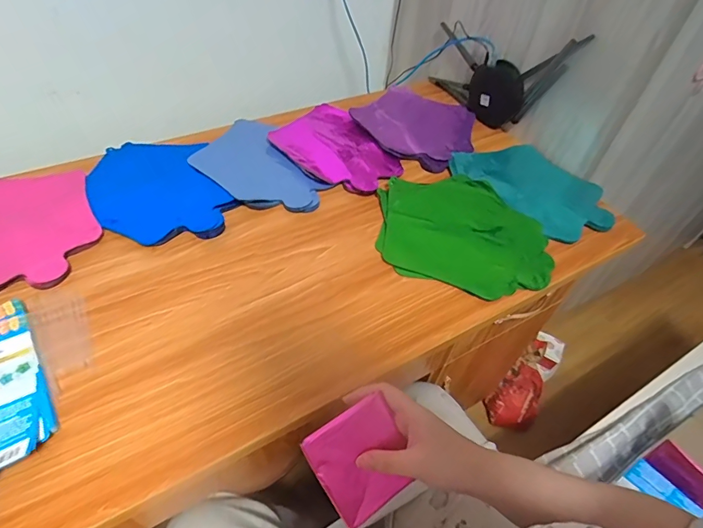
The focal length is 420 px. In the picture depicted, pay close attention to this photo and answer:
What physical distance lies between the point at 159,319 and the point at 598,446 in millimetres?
790

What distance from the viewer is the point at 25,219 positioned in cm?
57.1

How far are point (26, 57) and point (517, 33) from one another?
1130 mm

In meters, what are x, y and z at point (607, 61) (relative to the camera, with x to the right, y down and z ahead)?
(0.407, -0.321, 0.661)

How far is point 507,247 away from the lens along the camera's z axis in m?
0.615

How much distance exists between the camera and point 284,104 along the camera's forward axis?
44.93 inches

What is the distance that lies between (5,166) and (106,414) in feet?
3.401

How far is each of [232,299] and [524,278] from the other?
0.394m

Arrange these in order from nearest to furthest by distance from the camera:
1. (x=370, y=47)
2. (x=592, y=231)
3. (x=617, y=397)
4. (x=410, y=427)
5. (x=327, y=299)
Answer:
(x=410, y=427), (x=327, y=299), (x=592, y=231), (x=370, y=47), (x=617, y=397)

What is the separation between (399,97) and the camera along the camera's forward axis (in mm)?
885

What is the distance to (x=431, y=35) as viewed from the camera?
909mm

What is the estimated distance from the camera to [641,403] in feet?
2.881

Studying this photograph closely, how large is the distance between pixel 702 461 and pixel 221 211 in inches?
35.43

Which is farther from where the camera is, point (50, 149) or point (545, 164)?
point (50, 149)

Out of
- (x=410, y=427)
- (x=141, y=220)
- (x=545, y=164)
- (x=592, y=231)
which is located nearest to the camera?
(x=410, y=427)

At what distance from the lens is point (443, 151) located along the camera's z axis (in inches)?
29.37

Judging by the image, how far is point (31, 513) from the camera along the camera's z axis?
0.368 meters

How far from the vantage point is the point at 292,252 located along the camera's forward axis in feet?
1.930

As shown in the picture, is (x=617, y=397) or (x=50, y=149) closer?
(x=50, y=149)

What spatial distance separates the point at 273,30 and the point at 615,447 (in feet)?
3.812

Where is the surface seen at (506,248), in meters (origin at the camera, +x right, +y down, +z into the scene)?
(0.228, -0.023, 0.613)

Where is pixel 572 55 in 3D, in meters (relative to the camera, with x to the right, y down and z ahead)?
(0.350, -0.329, 0.657)

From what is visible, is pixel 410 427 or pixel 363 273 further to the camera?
pixel 363 273
